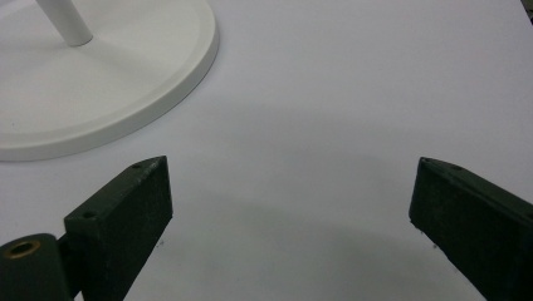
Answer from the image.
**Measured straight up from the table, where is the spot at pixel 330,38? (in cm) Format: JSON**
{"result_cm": 0.0}

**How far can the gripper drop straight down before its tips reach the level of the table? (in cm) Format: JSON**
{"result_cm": 2.5}

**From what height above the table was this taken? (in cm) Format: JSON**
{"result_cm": 12.1}

